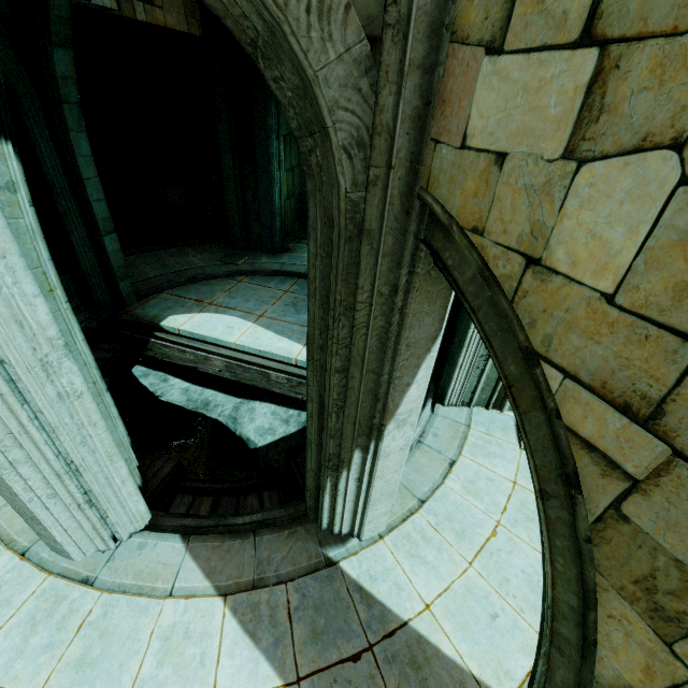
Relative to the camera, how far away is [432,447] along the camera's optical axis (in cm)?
618

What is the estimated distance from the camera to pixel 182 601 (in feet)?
13.4

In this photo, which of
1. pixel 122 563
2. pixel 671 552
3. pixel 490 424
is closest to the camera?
pixel 671 552

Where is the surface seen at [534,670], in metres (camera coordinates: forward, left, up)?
(2.42, -1.34, -2.30)

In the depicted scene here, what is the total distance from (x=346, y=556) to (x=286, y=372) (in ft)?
13.7

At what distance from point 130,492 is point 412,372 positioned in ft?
12.6

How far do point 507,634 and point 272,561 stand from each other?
2960 millimetres

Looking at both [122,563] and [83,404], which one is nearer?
[83,404]

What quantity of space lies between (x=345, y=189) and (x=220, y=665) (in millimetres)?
4840

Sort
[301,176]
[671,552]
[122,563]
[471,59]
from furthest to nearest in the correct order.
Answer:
[301,176] → [122,563] → [471,59] → [671,552]

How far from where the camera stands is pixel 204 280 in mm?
10898

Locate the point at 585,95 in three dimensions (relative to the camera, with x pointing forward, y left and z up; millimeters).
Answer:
(1288, -904, 932)

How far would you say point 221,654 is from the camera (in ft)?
12.3

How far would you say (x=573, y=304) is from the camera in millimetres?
1494

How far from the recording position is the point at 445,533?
4.96 m

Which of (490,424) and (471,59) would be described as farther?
(490,424)

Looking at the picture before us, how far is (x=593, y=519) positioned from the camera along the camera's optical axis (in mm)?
1628

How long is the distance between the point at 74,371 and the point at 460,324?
5530mm

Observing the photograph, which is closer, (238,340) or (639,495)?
(639,495)

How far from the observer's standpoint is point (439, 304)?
2.72 metres

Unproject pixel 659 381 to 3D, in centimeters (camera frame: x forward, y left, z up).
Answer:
(128, -117, -14)

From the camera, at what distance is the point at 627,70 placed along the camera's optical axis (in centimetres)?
117

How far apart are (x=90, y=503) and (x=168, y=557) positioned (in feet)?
4.00
